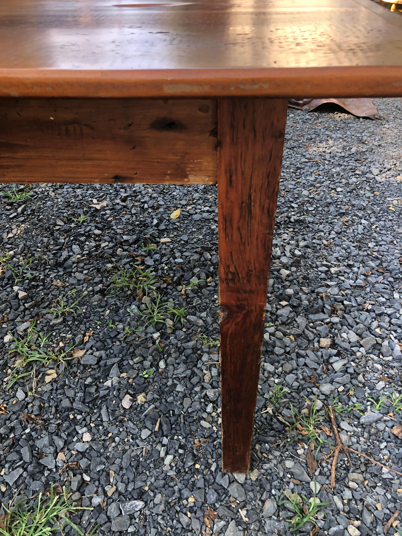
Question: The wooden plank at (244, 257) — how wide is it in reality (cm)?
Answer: 7.8

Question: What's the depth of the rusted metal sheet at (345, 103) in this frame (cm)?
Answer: 281.6

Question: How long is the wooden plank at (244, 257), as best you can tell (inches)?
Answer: 23.5

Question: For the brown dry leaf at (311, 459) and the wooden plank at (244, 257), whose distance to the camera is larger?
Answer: brown dry leaf

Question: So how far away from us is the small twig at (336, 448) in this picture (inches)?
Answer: 50.1

